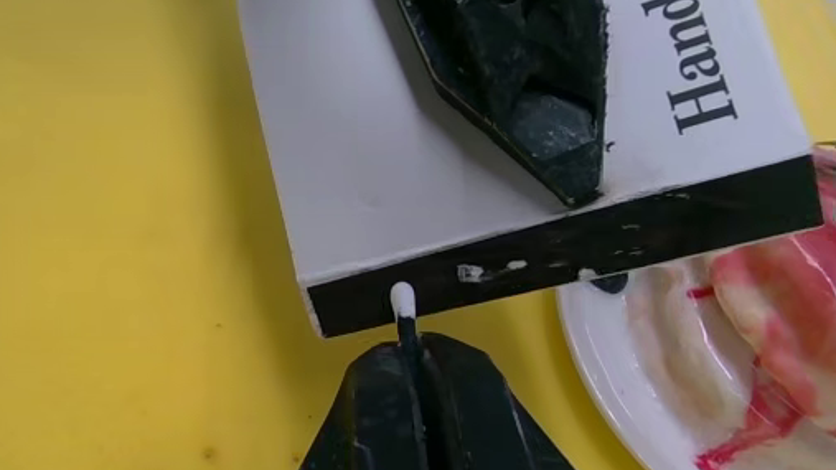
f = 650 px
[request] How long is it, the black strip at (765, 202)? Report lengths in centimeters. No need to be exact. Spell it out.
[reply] Eight centimetres
